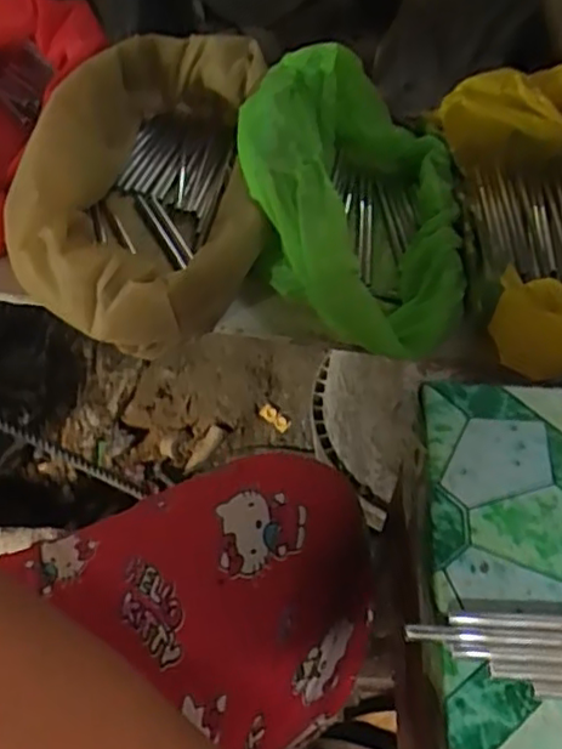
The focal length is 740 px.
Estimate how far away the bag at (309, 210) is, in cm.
57.4
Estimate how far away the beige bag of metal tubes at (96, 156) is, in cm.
57.6
